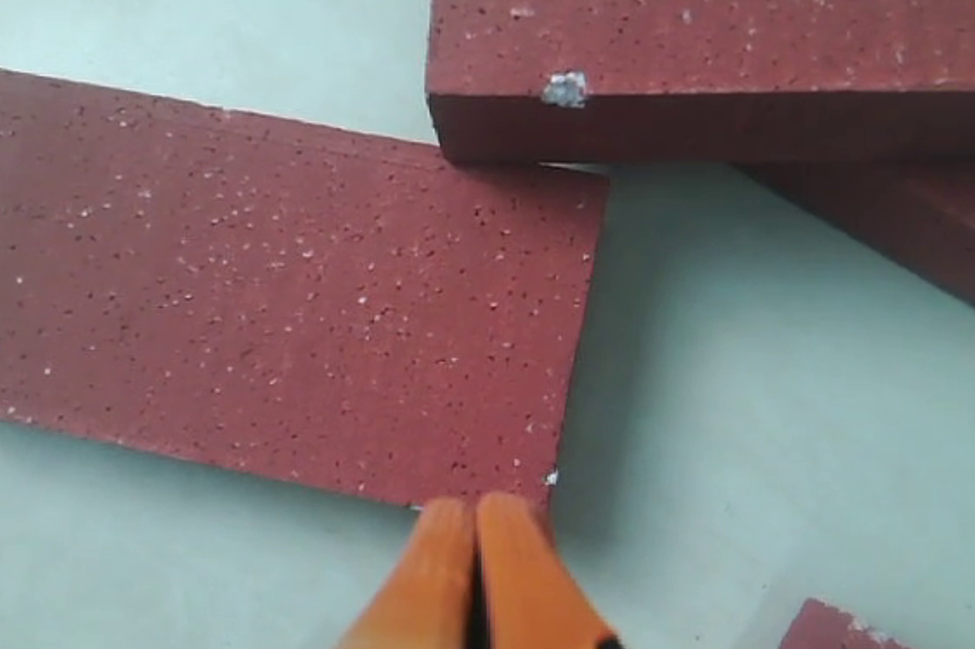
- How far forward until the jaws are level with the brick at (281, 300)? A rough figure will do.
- 16 centimetres or so.
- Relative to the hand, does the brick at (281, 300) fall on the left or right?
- For the brick at (281, 300), it's left.
